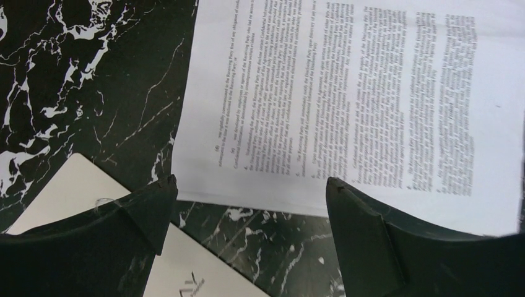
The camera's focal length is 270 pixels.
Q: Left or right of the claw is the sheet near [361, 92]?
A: Right.
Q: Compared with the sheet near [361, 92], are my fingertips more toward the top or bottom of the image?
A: Bottom.
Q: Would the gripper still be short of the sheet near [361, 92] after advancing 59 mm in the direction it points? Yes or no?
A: Yes.
